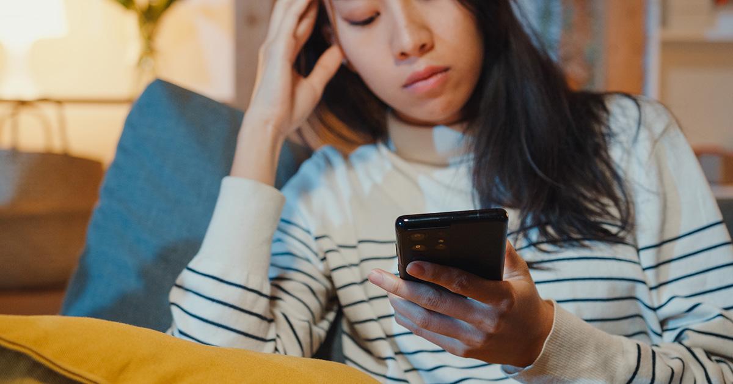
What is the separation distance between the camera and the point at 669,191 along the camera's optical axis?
87cm

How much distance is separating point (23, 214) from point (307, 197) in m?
1.13

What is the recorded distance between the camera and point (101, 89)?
313 cm

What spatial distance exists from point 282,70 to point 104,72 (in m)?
2.45

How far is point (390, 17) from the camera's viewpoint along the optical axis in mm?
934

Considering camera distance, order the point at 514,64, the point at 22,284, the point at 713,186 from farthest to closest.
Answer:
the point at 713,186 > the point at 22,284 > the point at 514,64

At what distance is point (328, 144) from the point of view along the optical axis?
3.73 feet

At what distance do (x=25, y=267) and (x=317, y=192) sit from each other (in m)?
1.14

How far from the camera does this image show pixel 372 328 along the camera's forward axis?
2.98 feet

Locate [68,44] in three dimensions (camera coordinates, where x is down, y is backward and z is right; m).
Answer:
(-0.70, -3.08, -1.42)

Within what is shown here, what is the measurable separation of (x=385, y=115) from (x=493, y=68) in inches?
8.1

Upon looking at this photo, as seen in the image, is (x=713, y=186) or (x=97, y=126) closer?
(x=713, y=186)

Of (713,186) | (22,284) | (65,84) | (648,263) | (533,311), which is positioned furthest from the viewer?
(65,84)

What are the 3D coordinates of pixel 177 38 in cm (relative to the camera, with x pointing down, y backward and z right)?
(-71, -298, -87)

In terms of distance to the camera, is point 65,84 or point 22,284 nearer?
point 22,284

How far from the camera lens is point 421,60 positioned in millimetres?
912

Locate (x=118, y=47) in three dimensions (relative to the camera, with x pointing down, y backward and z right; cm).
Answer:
(-70, -314, -120)

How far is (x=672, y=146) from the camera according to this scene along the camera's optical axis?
896 millimetres

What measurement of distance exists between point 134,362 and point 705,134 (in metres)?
2.84

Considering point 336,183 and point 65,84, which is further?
point 65,84

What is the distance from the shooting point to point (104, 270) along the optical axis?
0.98 meters

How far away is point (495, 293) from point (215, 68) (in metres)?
2.50

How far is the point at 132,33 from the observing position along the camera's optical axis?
313cm
